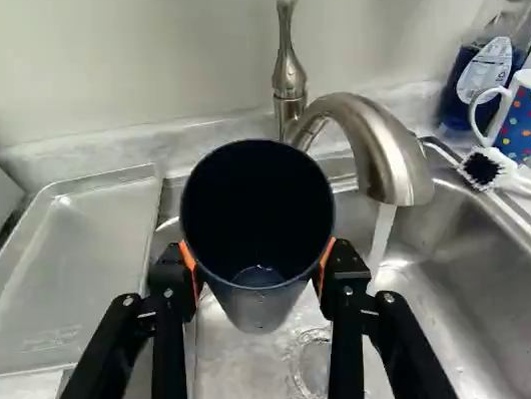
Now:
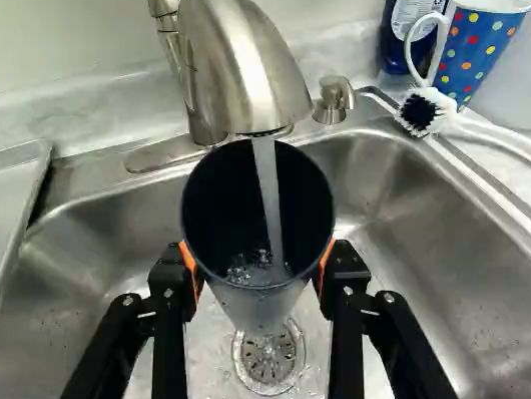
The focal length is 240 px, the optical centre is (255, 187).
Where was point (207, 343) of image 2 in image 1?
[270, 351]
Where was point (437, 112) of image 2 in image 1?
[499, 171]
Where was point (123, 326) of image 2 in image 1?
on the gripper
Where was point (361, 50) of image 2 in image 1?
[425, 105]
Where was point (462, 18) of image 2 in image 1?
[525, 95]
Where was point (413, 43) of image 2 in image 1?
[476, 107]
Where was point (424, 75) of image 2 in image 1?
[485, 134]
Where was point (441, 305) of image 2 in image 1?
[493, 345]
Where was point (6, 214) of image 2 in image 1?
[134, 220]
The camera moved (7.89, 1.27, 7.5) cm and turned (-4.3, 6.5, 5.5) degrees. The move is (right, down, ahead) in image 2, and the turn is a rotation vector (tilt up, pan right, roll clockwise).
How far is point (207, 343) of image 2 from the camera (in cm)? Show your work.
In image 1: (270, 351)
Lens distortion: small
Without the rotation = (270, 351) rotated by (4.3, -6.5, -5.5) degrees = (257, 324)
Parallax in x = 257 − 207 = 50 px
Pixels from centre = 257 − 255 = 2 px
Depth = (focal length × move right − pixels from centre × move ahead) ÷ parallax = (240 × 7.89 − 2 × 7.5) ÷ 50 = (1893.6 − 15) ÷ 50 = 1878.6 ÷ 50 = 37.6 cm
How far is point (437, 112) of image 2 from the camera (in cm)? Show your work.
In image 1: (499, 171)
Lens distortion: too large to triangulate
Estimated depth ≈ 30.4 cm
